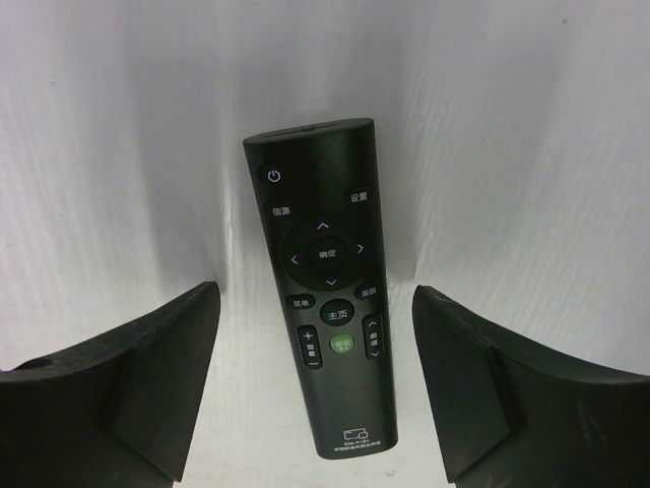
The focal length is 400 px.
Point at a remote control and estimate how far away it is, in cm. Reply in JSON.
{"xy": [315, 177], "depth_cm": 11.9}
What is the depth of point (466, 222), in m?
0.148
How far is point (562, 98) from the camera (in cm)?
12.9
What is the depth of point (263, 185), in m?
0.120
